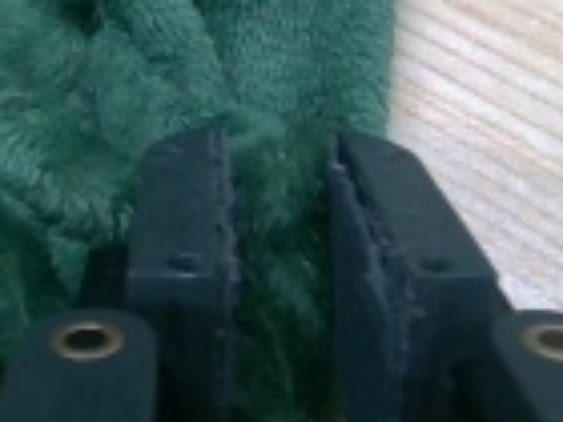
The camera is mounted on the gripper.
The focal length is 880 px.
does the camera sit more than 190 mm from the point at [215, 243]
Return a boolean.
false
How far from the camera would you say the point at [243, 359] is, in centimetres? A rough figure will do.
Roughly 8 cm.
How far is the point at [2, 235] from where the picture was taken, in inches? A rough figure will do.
Somewhere near 3 in.
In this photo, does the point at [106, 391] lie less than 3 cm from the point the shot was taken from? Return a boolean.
false
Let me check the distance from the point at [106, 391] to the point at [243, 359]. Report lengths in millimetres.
roughly 24 mm
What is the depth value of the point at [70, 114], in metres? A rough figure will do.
Approximately 0.09 m.
